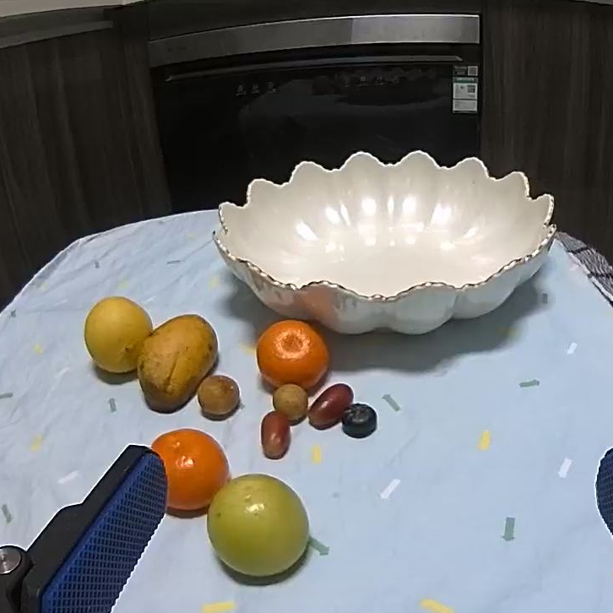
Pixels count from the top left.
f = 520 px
Question: The orange at pixel x=291, y=354 less wide than 3 cm?
[a] No [b] Yes
Answer: [a]

Question: Which has the larger depth value, the yellow round fruit at pixel x=118, y=322 or the blue cloth at pixel x=469, y=594?
[a] the blue cloth [b] the yellow round fruit
Answer: [b]

Question: Which of the two, the green apple or the white bowl at pixel x=409, y=246, is further from the camera?
[a] the white bowl [b] the green apple
Answer: [a]

